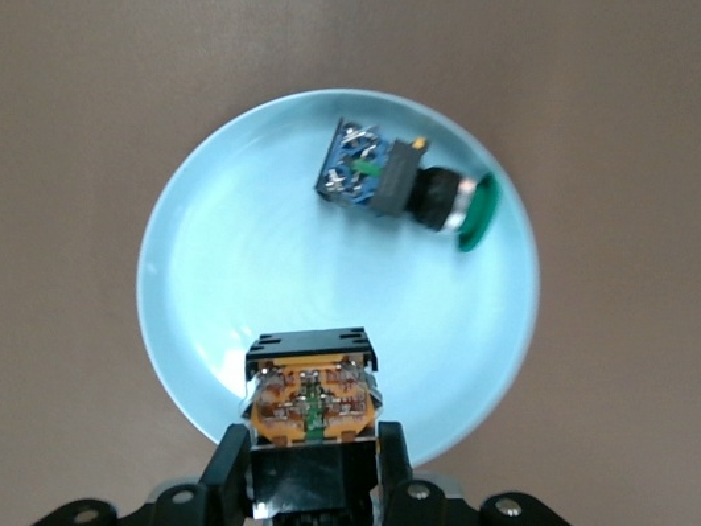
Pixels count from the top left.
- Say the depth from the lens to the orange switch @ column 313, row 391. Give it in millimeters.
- Approx. 139 mm
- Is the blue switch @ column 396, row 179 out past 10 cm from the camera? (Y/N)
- Y
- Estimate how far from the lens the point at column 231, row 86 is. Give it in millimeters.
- Approx. 236 mm
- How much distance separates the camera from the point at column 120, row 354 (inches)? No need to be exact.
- Approx. 10 in
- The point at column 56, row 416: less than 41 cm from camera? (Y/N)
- Y
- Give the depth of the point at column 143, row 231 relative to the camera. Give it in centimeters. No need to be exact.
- Approx. 24 cm
